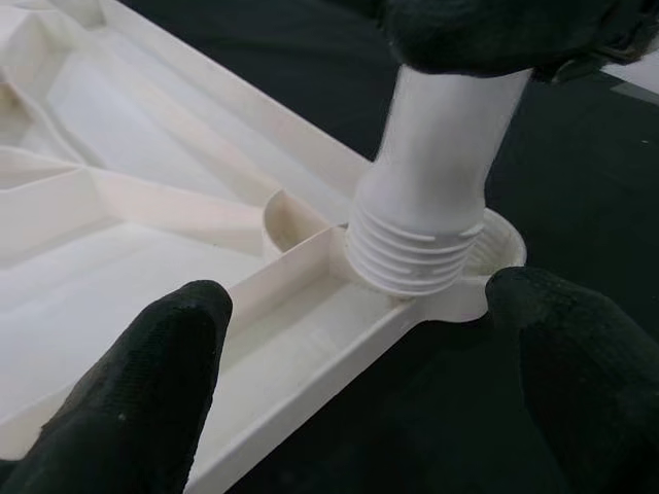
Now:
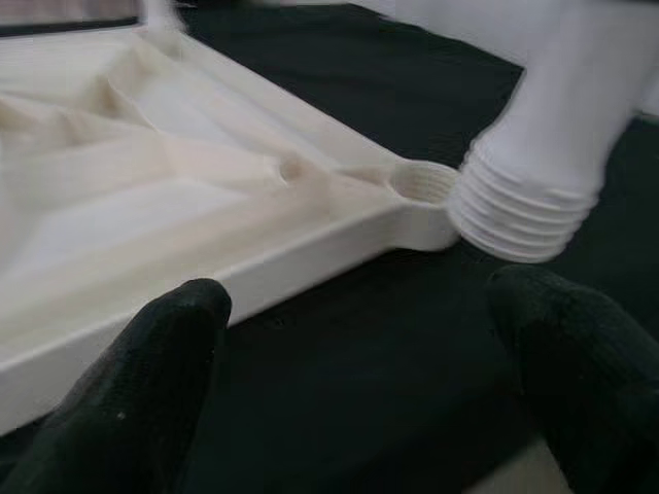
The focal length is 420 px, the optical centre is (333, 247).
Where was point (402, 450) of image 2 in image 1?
out of view
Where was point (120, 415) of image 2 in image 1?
on the gripper
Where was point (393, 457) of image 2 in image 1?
out of view
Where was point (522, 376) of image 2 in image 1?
on the gripper
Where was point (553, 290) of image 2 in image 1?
on the gripper
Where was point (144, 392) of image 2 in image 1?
on the gripper
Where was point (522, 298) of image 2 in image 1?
on the gripper
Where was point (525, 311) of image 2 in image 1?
on the gripper
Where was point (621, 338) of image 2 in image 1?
on the gripper
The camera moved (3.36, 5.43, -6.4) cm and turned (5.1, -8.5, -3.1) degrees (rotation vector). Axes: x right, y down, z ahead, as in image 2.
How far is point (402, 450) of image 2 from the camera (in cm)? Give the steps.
In image 1: out of view, so can't triangulate
Estimated depth ≈ 18.3 cm
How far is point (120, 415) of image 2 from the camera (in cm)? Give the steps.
In image 1: it moves with the camera, so can't triangulate
Estimated depth ≈ 5.8 cm
